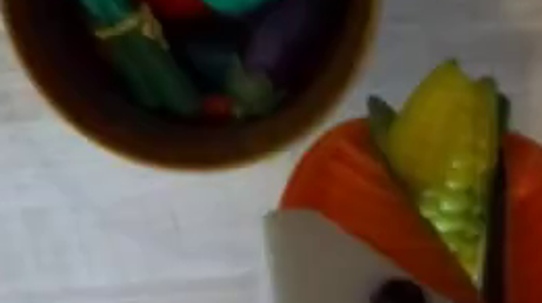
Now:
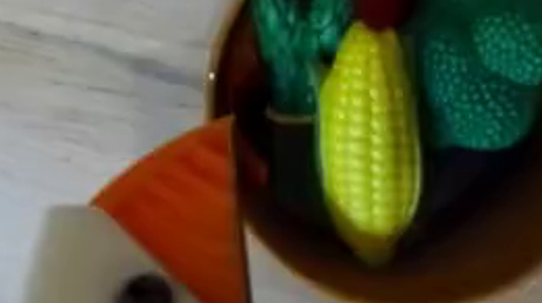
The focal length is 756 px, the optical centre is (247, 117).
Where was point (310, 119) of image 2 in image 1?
[126, 25]
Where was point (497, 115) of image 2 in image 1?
out of view
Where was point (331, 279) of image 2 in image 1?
[186, 157]
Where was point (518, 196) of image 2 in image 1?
[355, 19]
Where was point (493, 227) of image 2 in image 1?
[340, 57]
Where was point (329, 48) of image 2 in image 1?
out of view
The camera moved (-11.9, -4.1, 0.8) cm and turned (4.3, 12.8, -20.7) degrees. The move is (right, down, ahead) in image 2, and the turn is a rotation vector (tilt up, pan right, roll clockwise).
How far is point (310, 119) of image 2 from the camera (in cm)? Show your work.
In image 1: (126, 25)
Lens distortion: small
With the camera's turn undone = (126, 25) rotated by (-4.3, -12.8, 20.7) degrees = (-18, 8)
Disparity in x = -18 - 310 = -328 px
Pixels from centre = -18 - 247 = -265 px
Depth = (focal length * move right - pixels from centre * move ahead) / disparity = (756 * (-11.9) - (-265) * 0.8) / (-328) = (-8996.4 - (-212)) / (-328) = -8784.4 / (-328) = 26.8 cm
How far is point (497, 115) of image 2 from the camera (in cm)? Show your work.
In image 1: out of view, so can't triangulate
Depth ≈ 25.1 cm
